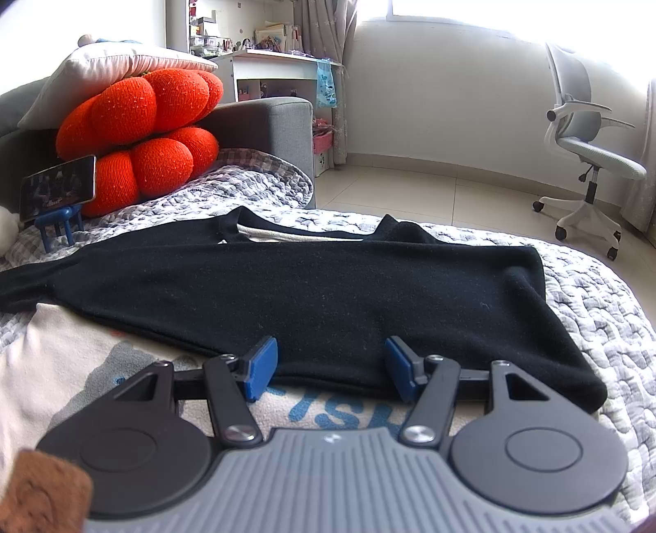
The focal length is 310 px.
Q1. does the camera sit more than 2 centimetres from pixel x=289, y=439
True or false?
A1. True.

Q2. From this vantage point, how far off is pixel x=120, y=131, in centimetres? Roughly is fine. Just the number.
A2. 38

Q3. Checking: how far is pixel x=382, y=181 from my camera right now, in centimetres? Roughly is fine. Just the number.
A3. 179

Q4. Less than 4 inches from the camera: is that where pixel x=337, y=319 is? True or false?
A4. False.

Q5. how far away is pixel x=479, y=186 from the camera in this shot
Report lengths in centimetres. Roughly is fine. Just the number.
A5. 175

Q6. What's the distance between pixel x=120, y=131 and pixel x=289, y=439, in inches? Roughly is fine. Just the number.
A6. 22

